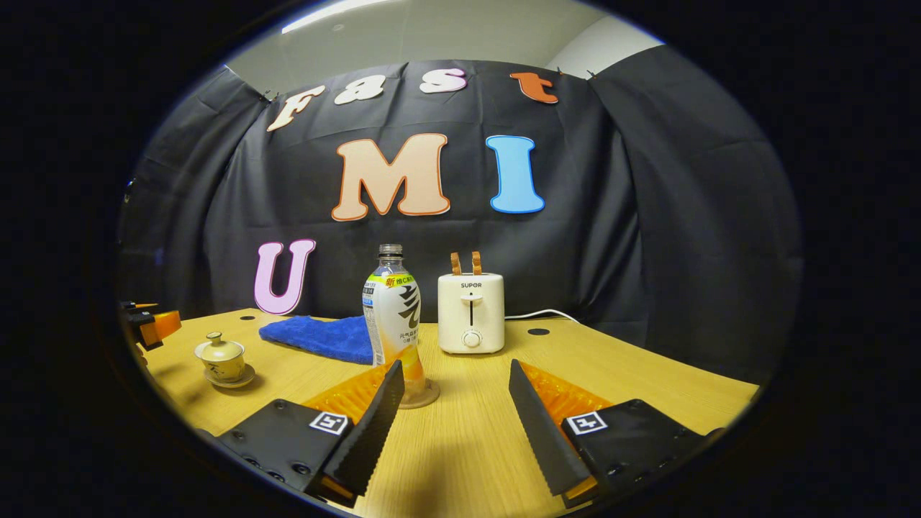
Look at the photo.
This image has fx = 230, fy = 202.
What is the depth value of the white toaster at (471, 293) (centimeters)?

39.6

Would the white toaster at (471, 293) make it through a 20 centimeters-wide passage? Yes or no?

yes

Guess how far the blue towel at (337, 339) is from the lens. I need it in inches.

15.5

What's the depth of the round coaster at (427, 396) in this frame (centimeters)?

24.9

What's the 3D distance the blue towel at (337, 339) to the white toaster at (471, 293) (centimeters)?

28.9

